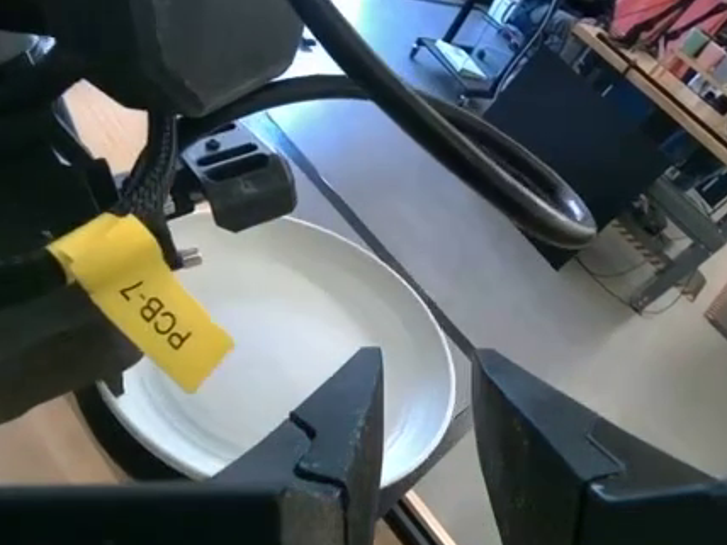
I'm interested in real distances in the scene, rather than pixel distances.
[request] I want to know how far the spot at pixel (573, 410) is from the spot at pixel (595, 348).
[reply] roughly 257.8 cm
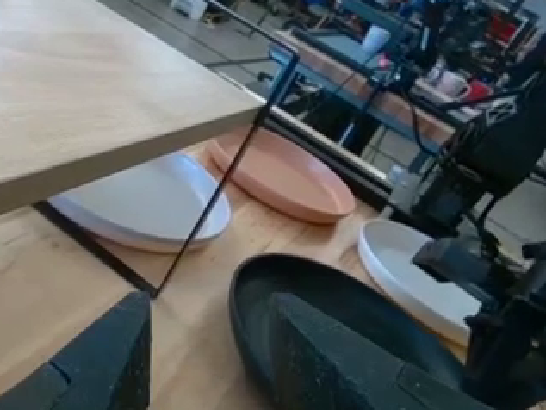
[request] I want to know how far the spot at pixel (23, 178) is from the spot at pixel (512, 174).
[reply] roughly 65.5 cm
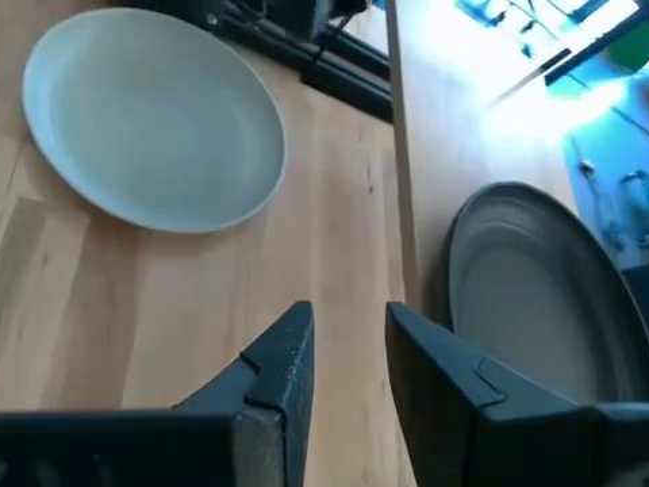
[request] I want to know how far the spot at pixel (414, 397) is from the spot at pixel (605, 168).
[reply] roughly 362.1 cm
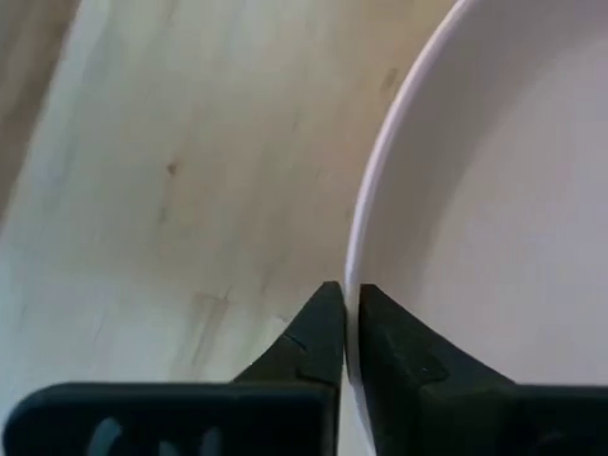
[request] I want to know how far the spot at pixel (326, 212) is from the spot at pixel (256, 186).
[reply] roughly 2.1 cm
